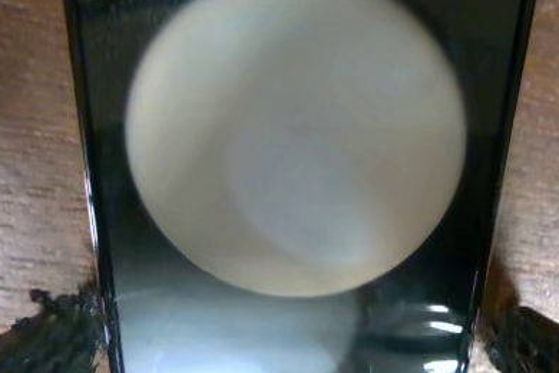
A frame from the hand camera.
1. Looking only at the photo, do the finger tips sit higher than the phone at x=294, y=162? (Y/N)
N.
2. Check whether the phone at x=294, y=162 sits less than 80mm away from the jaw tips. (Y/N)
Y.
